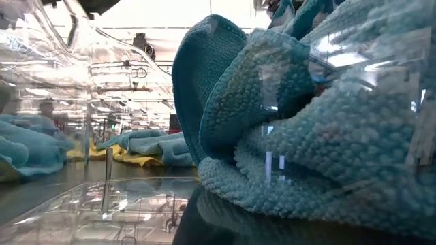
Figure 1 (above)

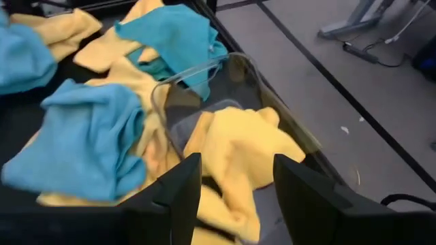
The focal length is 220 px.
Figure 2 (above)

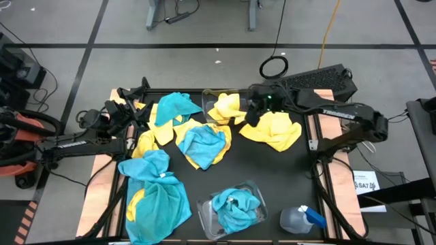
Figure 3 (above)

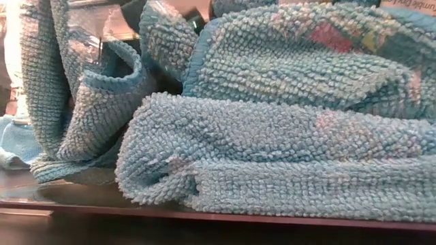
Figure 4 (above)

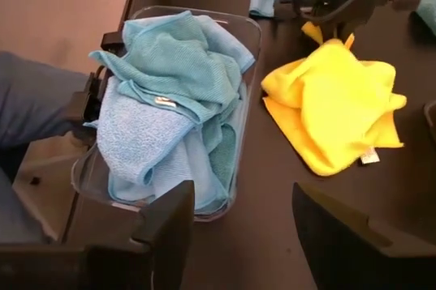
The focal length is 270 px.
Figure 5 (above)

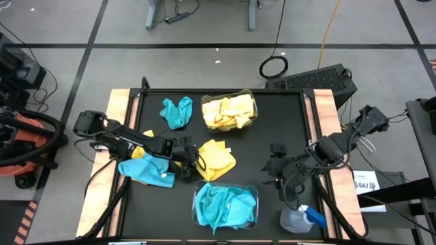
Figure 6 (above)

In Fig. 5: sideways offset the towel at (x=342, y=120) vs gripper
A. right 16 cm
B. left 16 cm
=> A. right 16 cm
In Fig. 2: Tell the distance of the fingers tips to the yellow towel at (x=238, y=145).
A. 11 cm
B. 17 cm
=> B. 17 cm
